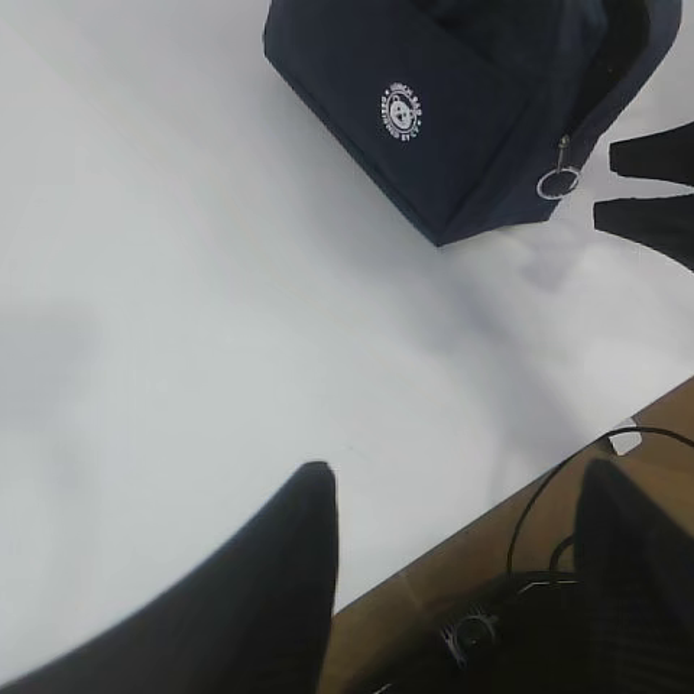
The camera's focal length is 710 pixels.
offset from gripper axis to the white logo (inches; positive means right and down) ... (-1.2, -1.5)
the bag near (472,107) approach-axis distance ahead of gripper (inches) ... 12.6
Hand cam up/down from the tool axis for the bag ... up
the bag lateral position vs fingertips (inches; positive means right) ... +0.4
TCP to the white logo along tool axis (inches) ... 13.9
